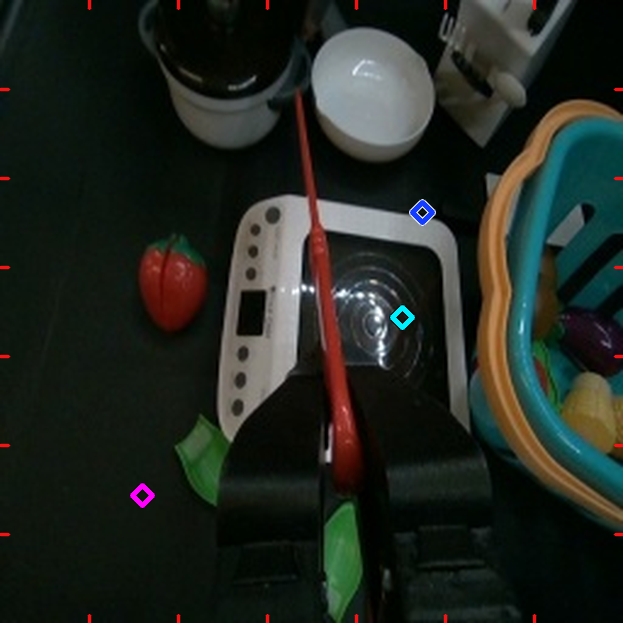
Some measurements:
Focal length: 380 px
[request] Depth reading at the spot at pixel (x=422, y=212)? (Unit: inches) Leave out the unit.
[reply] 14.5
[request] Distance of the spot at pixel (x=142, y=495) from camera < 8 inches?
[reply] nope
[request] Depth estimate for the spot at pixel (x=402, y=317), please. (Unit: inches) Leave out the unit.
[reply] 11.8
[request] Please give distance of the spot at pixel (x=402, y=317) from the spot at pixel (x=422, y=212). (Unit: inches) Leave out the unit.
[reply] 4.2
